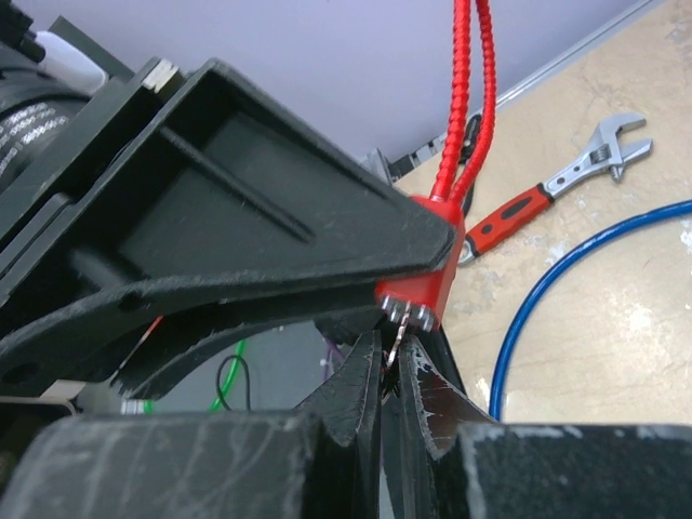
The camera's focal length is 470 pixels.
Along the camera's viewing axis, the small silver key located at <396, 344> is 13 centimetres out.
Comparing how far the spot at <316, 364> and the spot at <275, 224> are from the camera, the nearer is the spot at <275, 224>.
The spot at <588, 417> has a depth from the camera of 39 centimetres.
